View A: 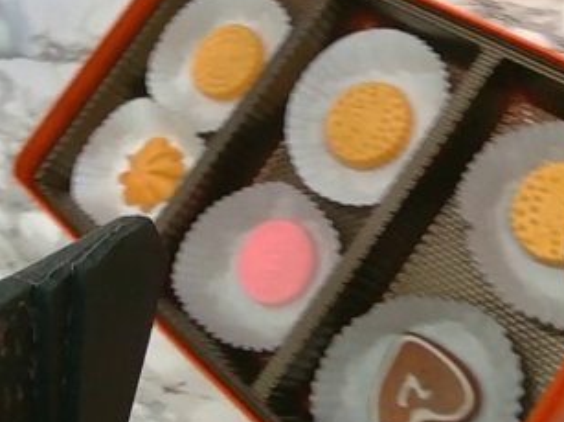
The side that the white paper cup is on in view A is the left.
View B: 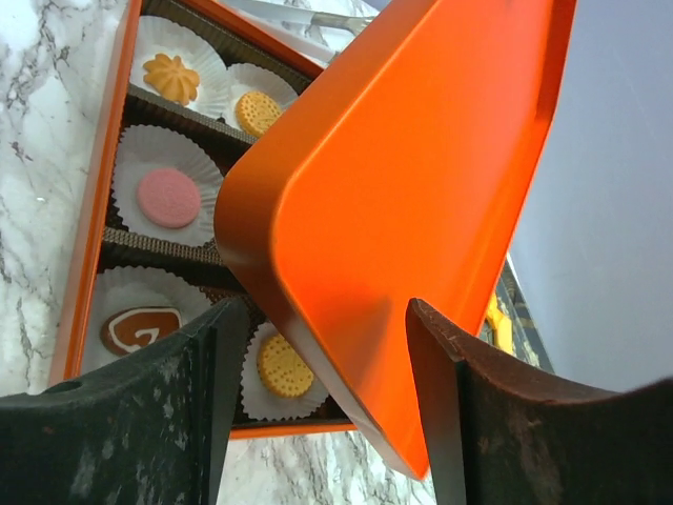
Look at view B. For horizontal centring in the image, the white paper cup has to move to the right.
